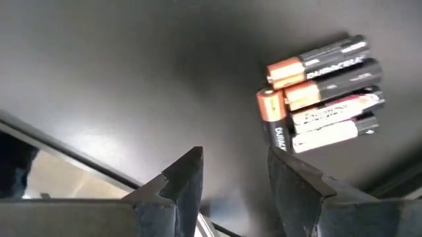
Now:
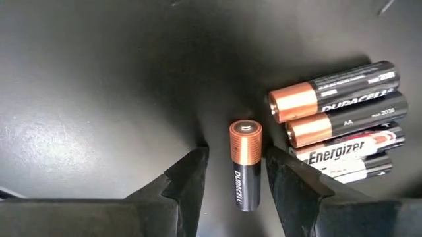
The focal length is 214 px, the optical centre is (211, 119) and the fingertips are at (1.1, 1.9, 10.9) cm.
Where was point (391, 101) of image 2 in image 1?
[368, 67]
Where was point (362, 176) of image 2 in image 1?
[354, 135]
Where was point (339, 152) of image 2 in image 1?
[330, 113]
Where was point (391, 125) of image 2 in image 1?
[374, 89]
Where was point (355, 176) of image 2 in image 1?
[348, 135]
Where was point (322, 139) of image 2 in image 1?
[313, 103]
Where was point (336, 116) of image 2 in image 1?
[322, 82]
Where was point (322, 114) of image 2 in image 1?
[309, 81]
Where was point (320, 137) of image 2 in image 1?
[311, 101]
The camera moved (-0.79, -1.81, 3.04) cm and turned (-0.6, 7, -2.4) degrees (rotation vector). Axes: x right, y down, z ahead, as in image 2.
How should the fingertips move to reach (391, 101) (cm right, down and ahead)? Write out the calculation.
In image 1: (368, 67)
Lens distortion: small
Without the rotation = (368, 67) rotated by (0.6, -7, 2.4) degrees = (333, 74)
Shift in x = 333 - 391 = -58 px
Pixels from centre = 333 - 211 = 122 px
Depth = (focal length * move right - pixels from centre * move ahead) / shift = (214 * (-0.79) - 122 * 3.04) / (-58) = (-169.06 - 370.88) / (-58) = -539.94 / (-58) = 9.3 cm
Right of the camera = (x - centre x) * depth / focal length = (391 - 211) * 9.3 / 214 = 7.8 cm
Down from the camera = (y - centre y) * depth / focal length = (101 - 119) * 9.3 / 214 = -0.8 cm
From the fingertips = (right, down, depth) - fingertips = (7.8, -0.8, 9.3) - (1.1, 1.9, 10.9) = (6.7, -2.7, -1.6) cm
Would the fingertips close on that exact spot? no
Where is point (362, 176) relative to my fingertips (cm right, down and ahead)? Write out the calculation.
In image 1: (354, 135)
Lens distortion: small
Without the rotation = (354, 135) rotated by (0.6, -7, 2.4) degrees = (318, 137)
Shift in x = 318 - 362 = -44 px
Pixels from centre = 318 - 211 = 107 px
Depth = (focal length * move right - pixels from centre * move ahead) / shift = (214 * (-0.79) - 107 * 3.04) / (-44) = (-169.06 - 325.28) / (-44) = -494.34 / (-44) = 11.2 cm
Right of the camera = (x - centre x) * depth / focal length = (362 - 211) * 11.2 / 214 = 7.9 cm
Down from the camera = (y - centre y) * depth / focal length = (176 - 119) * 11.2 / 214 = 3.0 cm
From the fingertips = (right, down, depth) - fingertips = (7.9, 3.0, 11.2) - (1.1, 1.9, 10.9) = (6.8, 1.1, 0.3) cm
Would the fingertips close on that exact spot? no
